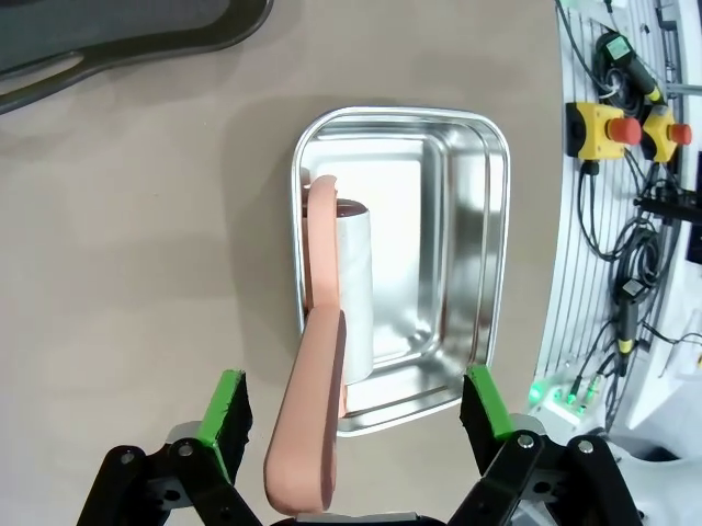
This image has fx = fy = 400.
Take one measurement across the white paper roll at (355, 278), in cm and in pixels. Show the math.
Physical size ≈ 10.3 cm
Edges: (352, 201), (359, 381)
Size in pixels = √((359 − 352)² + (381 − 201)²) = 180 px
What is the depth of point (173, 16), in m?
0.17
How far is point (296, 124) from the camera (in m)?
0.22
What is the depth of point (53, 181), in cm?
17.6
